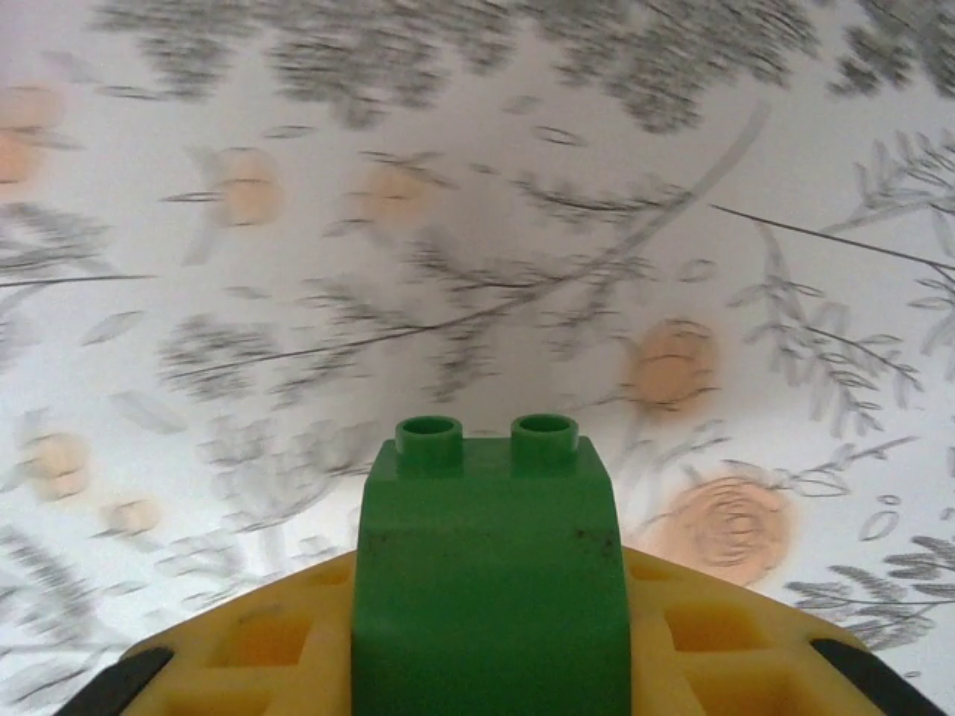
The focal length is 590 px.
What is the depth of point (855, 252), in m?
0.120
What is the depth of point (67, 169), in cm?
11.3
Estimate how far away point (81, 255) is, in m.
0.115
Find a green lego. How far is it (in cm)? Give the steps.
Pixel: (493, 610)
Endpoints: (357, 565), (622, 565)
Size in the image = 622 - 357 = 265 px
Physical size ~ 3.3 cm
Distance = focal length * physical size / size in the image = 590 * 3.3 / 265 = 7.3 cm
